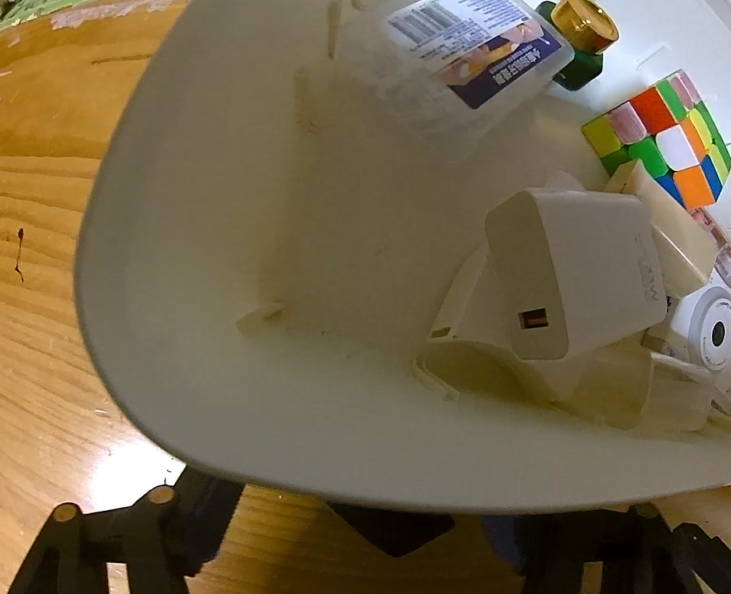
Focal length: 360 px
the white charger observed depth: 0.079 m
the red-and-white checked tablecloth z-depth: Not in this picture
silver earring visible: NO
